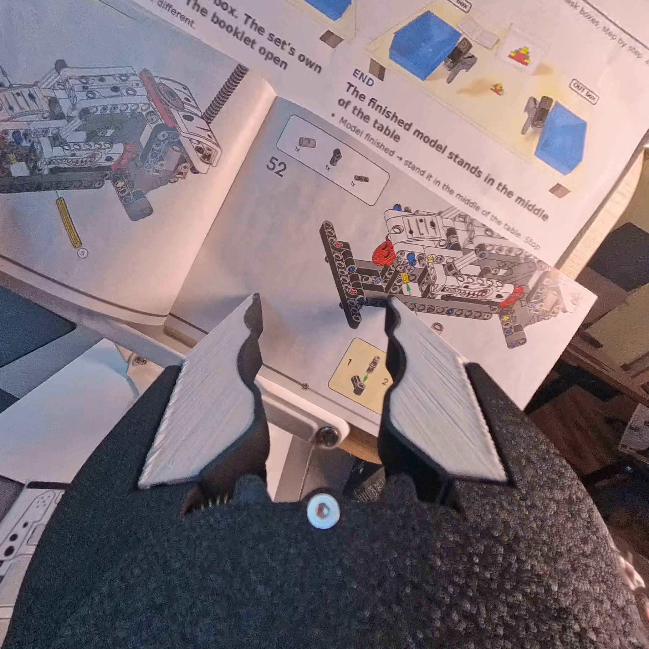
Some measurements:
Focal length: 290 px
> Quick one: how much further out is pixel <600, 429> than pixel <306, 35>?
2.435 metres
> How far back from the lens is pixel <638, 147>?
0.142 metres
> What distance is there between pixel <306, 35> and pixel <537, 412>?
2.810 metres
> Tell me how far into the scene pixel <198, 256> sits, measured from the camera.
0.141 metres
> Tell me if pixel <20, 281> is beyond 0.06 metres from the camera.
yes
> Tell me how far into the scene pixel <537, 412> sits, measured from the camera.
2.239 metres
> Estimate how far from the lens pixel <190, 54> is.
0.130 metres
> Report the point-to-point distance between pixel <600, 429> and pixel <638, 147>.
3.514 metres
